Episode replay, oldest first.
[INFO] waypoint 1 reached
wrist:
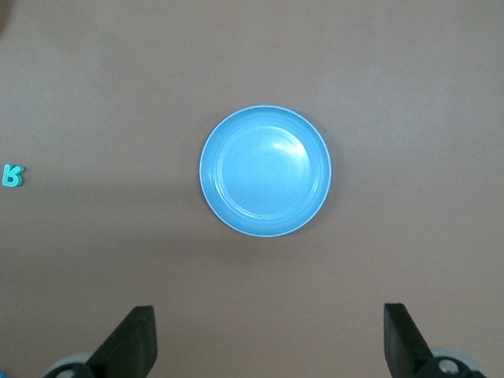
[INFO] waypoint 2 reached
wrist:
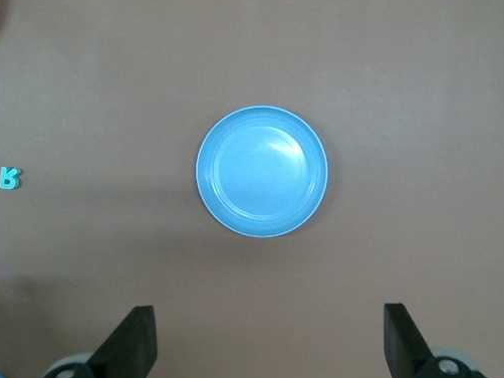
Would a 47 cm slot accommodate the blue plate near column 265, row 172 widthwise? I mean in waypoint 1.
yes
